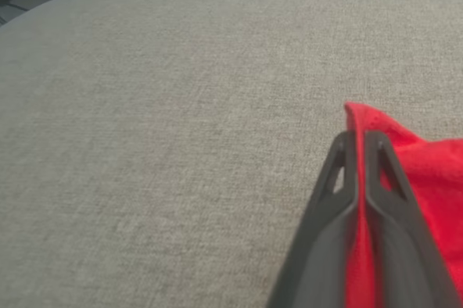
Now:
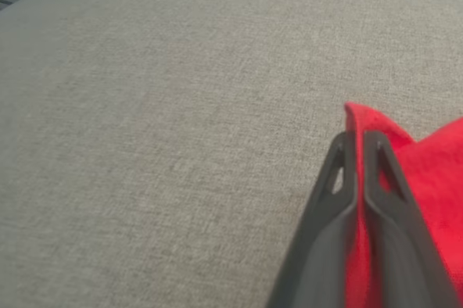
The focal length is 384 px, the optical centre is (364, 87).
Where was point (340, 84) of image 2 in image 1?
[309, 104]
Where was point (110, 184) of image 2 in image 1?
[46, 254]
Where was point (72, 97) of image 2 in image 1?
[11, 151]
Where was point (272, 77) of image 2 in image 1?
[232, 104]
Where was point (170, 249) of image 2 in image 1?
out of view
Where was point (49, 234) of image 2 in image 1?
out of view
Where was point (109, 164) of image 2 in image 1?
[46, 229]
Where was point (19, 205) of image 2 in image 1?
out of view
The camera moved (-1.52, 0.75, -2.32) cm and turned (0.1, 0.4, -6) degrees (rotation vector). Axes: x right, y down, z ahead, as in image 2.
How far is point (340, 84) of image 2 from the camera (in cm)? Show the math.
In image 1: (309, 104)
Lens distortion: small
Corrected for the turn = (309, 104) rotated by (-0.1, -0.4, 6) degrees = (305, 99)
Shift in x = 305 - 340 = -35 px
Pixels from centre = 305 - 364 = -59 px
Depth = (focal length * move right - pixels from centre * move ahead) / shift = (384 * (-1.52) - (-59) * (-2.32)) / (-35) = (-583.68 - 136.88) / (-35) = -720.56 / (-35) = 20.6 cm
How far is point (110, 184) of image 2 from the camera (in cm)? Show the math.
In image 1: (46, 254)
Lens distortion: too large to triangulate
Depth ~ 15.0 cm
